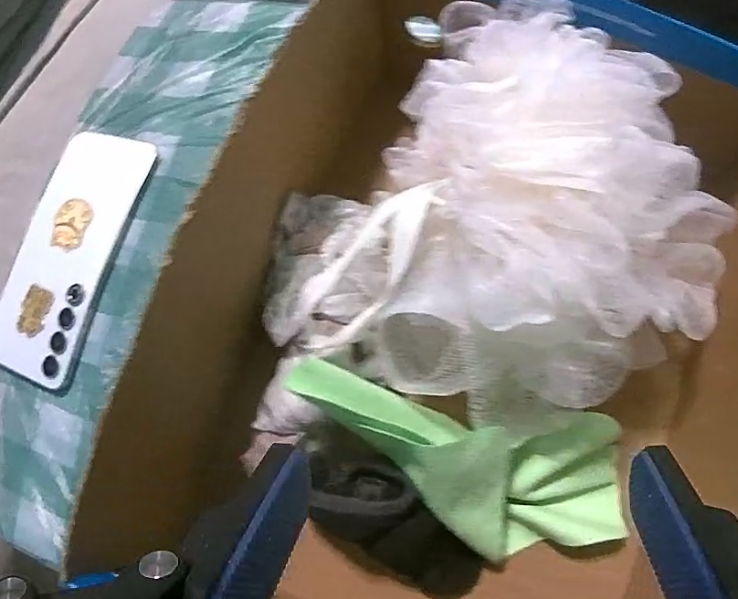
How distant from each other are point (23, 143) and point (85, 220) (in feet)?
1.641

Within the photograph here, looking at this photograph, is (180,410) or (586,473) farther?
(586,473)

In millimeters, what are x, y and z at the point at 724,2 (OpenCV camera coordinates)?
(687, -614, 845)

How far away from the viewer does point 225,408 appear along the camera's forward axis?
26.0cm

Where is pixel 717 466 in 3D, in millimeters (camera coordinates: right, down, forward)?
(143, 71, 194)

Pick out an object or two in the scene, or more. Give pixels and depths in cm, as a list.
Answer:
- white phone (71,259): 31.3 cm
- green cloth (515,485): 23.7 cm
- cardboard box (176,347): 20.7 cm
- checked cloth (176,55): 36.0 cm
- white bath sponge (553,209): 18.2 cm

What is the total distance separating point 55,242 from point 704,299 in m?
0.364

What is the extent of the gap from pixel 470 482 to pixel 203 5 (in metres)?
0.380

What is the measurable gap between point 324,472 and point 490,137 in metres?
0.156

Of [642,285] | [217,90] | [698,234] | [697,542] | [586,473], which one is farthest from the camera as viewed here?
[217,90]

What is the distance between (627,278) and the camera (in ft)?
0.603

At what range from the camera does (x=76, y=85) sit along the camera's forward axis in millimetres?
689

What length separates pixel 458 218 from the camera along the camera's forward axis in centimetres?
19.1

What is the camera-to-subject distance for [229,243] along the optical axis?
225 mm

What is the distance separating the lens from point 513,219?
0.606 feet

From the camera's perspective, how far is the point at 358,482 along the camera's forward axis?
0.233 meters

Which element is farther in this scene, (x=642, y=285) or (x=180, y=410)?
(x=180, y=410)

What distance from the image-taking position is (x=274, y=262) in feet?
0.874
